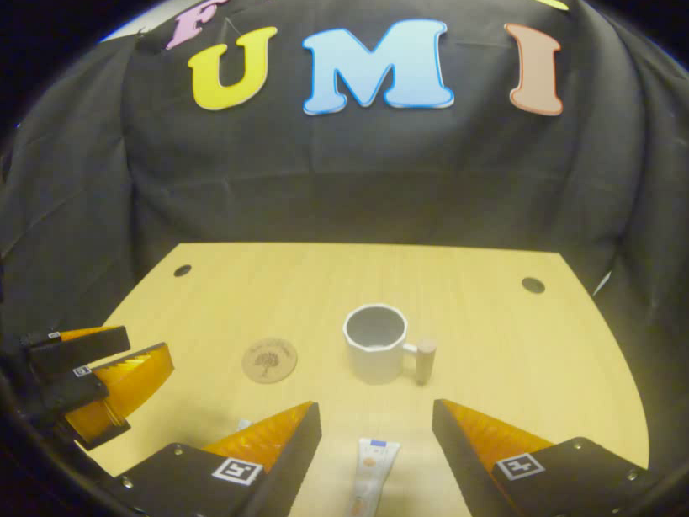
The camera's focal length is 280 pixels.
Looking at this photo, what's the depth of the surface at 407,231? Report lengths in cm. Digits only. 64.8
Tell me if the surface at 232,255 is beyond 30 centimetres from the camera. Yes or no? yes
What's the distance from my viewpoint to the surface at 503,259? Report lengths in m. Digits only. 0.551
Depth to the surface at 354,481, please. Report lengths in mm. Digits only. 208
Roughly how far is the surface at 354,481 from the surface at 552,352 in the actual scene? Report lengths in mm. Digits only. 368
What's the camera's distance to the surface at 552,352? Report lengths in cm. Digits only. 31.4
